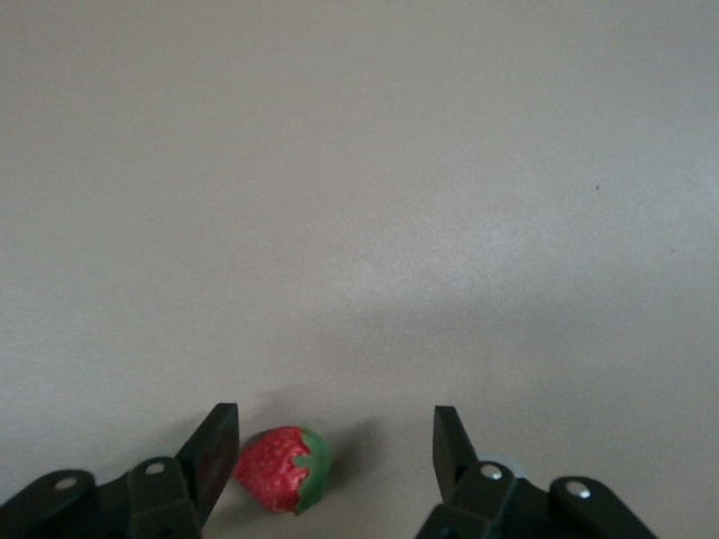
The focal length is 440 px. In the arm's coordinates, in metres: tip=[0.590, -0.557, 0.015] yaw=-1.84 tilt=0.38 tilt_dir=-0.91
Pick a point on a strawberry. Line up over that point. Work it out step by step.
Strawberry: pixel (281, 469)
Spot straight below the gripper: (328, 432)
Gap right in the image ≈ -0.020 m
Gap up in the image ≈ -0.009 m
Image right, in the arm's axes = (cos(yaw), sin(yaw)) = (cos(-1.84), sin(-1.84)) = (-0.266, -0.964)
Image up, in the arm's axes = (-sin(yaw), cos(yaw)) = (0.964, -0.266)
Move = gap right × image right + gap up × image up = -0.020 × (-0.266, -0.964) + (-0.009) × (0.964, -0.266) = (-0.003, 0.022) m
Goal = tip + move = (0.590, -0.557) + (-0.003, 0.022) = (0.587, -0.535) m
Distance to move = √((-0.003)² + 0.022²) = 0.022 m
Lined up already (within 0.02 m)? 0.022 ≥ 0.02, so no
